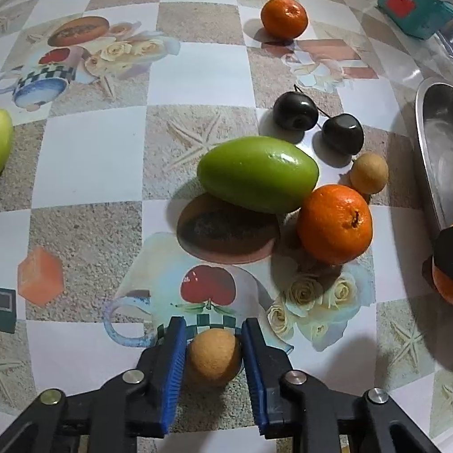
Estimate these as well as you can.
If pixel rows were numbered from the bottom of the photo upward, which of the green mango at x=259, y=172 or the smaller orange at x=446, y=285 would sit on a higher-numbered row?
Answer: the green mango
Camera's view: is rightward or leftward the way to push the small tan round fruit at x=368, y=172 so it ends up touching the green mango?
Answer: leftward
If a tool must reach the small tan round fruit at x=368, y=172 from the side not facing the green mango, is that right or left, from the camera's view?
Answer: right
